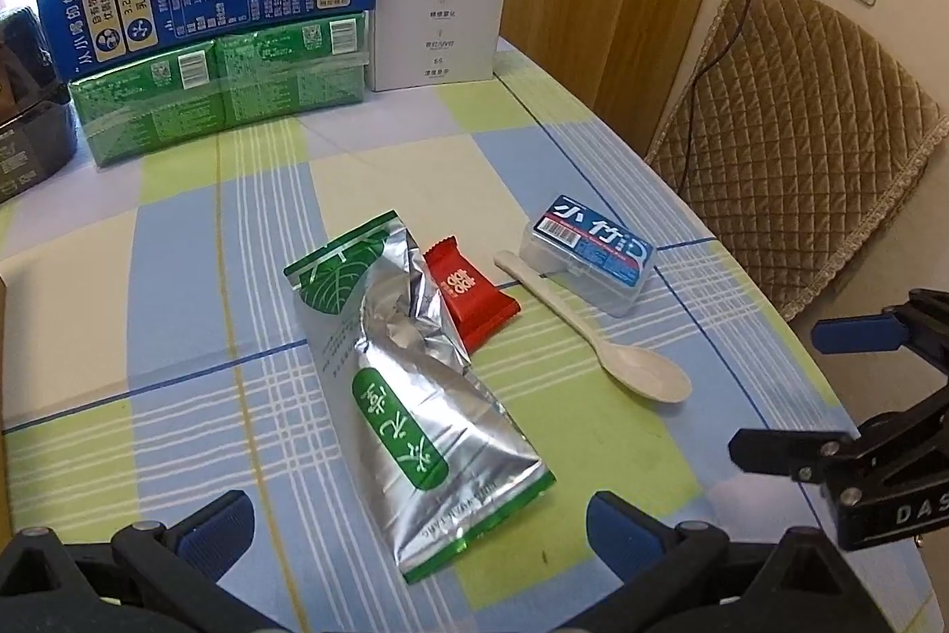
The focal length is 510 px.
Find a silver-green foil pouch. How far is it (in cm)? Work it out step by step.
Pixel: (405, 373)
Edge pixels: (337, 433), (467, 355)
Span in the image = sqrt((467 - 337)**2 + (433 - 355)**2) = 152 px
Real span ~ 7.4 cm
Distance from the camera = focal length * real span / span in the image = 510 * 7.4 / 152 = 24.8 cm
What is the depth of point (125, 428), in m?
0.253
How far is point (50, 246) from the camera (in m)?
0.323
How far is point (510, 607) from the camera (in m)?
0.217
